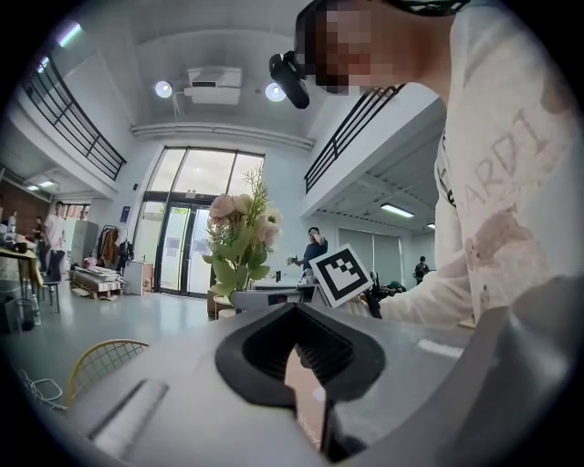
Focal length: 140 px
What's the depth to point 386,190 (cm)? roughly 208.8 cm
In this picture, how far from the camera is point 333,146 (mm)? roughly 2416 mm
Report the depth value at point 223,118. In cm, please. roughly 311.3 cm
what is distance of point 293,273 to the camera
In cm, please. roughly 330.0 cm
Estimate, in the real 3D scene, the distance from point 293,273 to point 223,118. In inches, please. roughly 192.6 in
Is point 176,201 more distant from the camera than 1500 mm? yes
